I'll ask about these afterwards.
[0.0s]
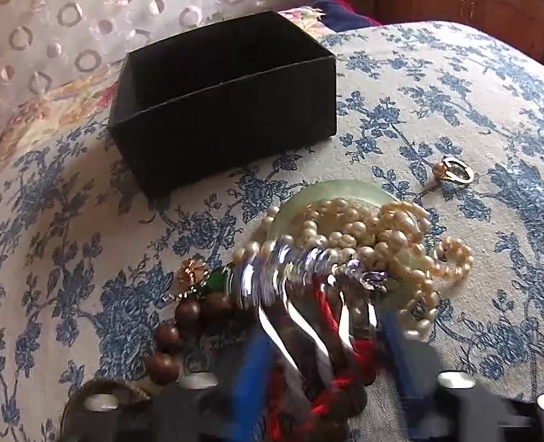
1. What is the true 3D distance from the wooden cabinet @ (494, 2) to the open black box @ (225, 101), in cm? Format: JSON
{"estimate_cm": 140.7}
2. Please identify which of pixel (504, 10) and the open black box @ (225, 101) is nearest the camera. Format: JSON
{"estimate": "open black box @ (225, 101)"}
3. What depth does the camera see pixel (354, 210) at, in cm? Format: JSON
{"estimate_cm": 15.5}
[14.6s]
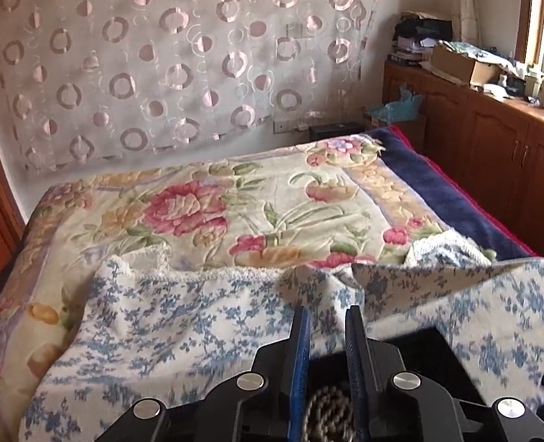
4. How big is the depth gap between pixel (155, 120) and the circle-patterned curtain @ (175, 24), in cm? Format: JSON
{"estimate_cm": 25.5}
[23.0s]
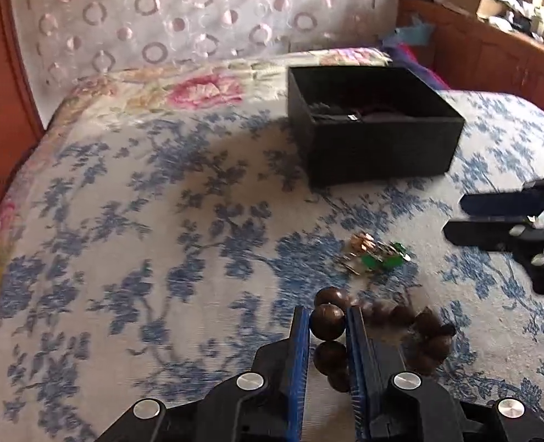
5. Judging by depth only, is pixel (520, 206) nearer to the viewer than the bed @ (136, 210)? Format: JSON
{"estimate": true}
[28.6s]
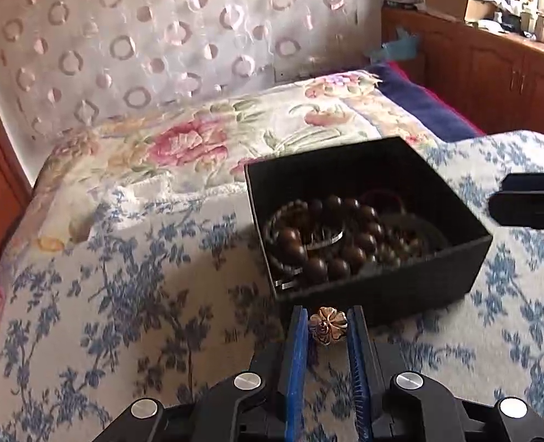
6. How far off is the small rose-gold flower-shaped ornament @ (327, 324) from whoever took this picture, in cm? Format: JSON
{"estimate_cm": 11.0}
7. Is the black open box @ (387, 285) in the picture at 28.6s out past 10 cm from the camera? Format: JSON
{"estimate": true}
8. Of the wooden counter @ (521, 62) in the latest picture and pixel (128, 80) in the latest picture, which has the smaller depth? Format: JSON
{"estimate": "wooden counter @ (521, 62) in the latest picture"}
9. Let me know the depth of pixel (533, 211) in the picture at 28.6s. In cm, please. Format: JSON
{"estimate_cm": 12.1}
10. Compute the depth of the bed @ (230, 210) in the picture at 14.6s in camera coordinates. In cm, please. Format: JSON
{"estimate_cm": 101.4}
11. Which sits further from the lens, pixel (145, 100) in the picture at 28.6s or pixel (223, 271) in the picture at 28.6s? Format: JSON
{"estimate": "pixel (145, 100) in the picture at 28.6s"}
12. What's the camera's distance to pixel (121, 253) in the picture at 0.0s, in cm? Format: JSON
{"estimate_cm": 17.8}
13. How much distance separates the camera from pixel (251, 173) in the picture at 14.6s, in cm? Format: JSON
{"estimate_cm": 118.4}
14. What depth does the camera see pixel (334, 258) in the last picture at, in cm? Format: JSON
{"estimate_cm": 20.1}
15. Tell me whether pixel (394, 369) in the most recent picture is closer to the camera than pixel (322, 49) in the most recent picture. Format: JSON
{"estimate": true}
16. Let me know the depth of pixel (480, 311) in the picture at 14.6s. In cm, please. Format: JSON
{"estimate_cm": 30.1}
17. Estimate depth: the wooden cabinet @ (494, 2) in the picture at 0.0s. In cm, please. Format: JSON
{"estimate_cm": 91.4}
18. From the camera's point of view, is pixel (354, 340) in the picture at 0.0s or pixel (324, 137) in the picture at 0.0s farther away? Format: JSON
{"estimate": "pixel (324, 137) in the picture at 0.0s"}
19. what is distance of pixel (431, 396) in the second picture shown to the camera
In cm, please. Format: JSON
{"estimate_cm": 6.5}
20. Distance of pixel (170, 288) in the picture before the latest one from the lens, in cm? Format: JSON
{"estimate_cm": 20.3}
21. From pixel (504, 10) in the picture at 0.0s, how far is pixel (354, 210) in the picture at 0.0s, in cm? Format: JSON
{"estimate_cm": 138.6}
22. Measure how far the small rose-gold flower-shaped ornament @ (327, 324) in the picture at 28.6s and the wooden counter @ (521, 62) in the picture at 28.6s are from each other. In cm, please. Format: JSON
{"estimate_cm": 153.5}
